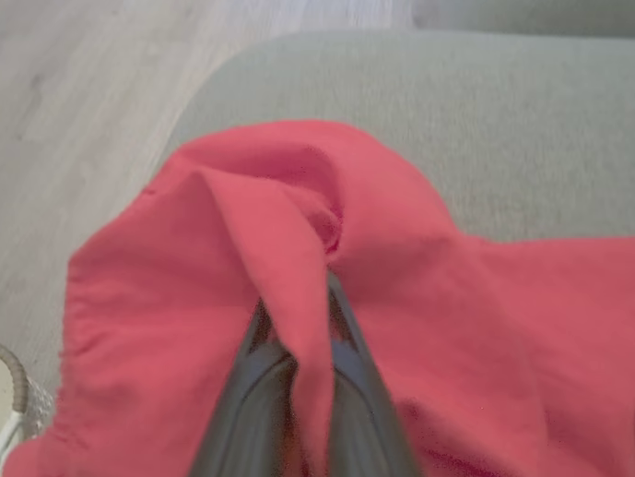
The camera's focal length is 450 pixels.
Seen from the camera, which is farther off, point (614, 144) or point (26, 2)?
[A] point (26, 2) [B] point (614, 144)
[A]
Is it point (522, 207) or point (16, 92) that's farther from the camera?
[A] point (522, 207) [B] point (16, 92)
[B]
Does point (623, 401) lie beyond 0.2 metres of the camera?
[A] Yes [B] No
[B]
